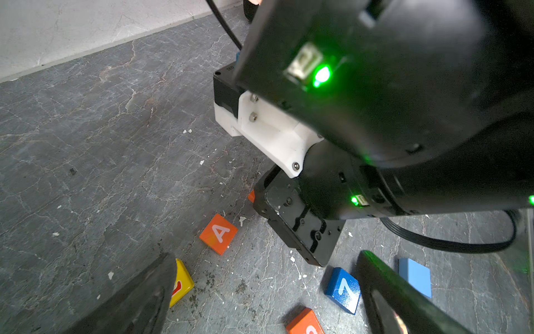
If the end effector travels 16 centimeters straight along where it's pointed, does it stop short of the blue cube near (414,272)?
no
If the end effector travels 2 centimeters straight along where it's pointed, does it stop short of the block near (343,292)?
yes
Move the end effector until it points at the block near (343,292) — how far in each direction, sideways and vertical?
right 8.1 centimeters, then down 11.6 centimeters
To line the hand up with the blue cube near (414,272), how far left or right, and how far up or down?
right 17.5 centimeters, then down 12.2 centimeters
